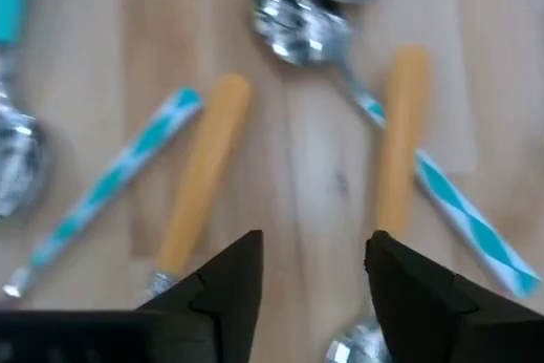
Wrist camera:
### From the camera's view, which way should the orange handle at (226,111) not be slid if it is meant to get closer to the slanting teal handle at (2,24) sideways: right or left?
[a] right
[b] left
[a] right

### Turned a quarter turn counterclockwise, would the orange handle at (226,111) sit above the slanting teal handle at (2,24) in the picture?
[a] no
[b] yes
[b] yes

